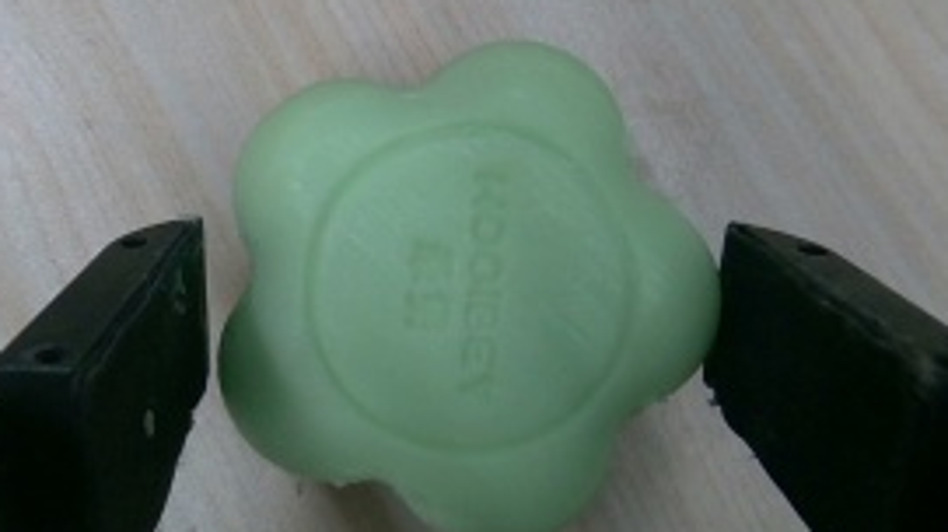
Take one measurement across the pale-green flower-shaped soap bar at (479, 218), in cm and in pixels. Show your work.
Real span ~ 6.0 cm
Endpoints: (449, 531), (497, 47)
Span in pixels = sqrt((497 - 449)**2 + (531 - 47)**2) = 486 px
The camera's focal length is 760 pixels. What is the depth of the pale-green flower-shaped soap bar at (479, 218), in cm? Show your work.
Distance = focal length * real span / span in pixels = 760 * 6.0 / 486 = 9.4 cm
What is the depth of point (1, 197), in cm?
12.4
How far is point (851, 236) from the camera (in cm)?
12.8
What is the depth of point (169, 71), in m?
0.125
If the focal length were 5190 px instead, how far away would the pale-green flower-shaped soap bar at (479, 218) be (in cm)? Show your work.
Distance = focal length * real span / span in pixels = 5190 * 6.0 / 486 = 64.1 cm
